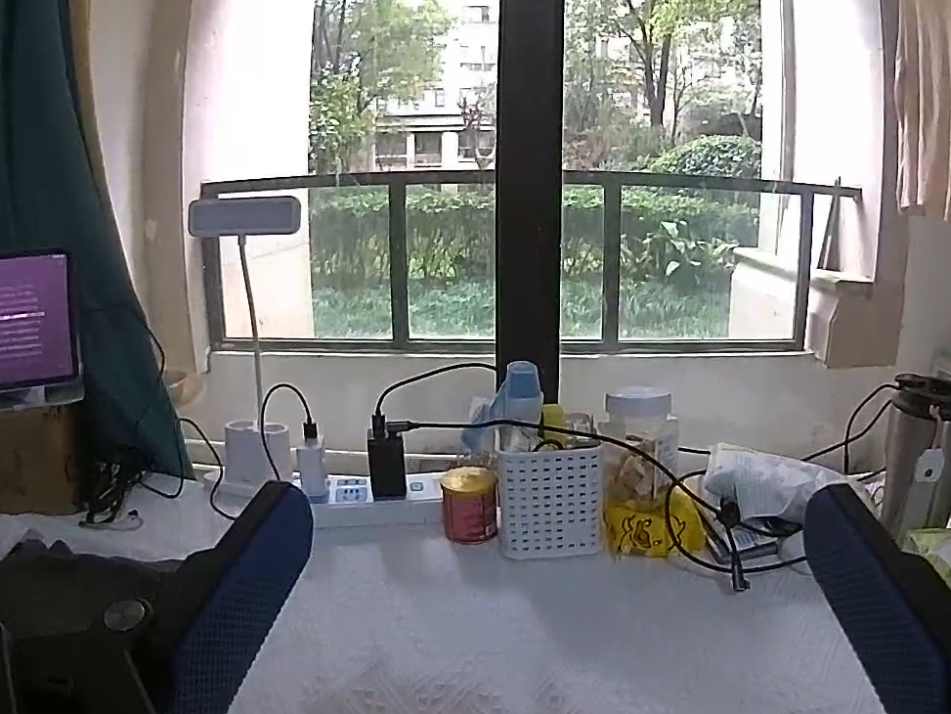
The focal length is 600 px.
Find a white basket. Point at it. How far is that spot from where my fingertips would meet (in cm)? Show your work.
Where the fingertips would meet: at (565, 485), depth ≈ 12.9 cm
White basket: at (550, 491), depth ≈ 52.2 cm
Forward = object depth − fingertip depth = 52.2 − 12.9 = 39.3 cm
Right of the fingertips ≈ -0.9 cm
Down from the fingertips ≈ 11.7 cm
Distance = √(forward² + right² + down²) = √(39.3² + (-0.9)² + 11.7²) = 41.0 cm
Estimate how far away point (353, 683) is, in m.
0.359
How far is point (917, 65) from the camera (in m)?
1.325
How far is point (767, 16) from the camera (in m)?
1.643
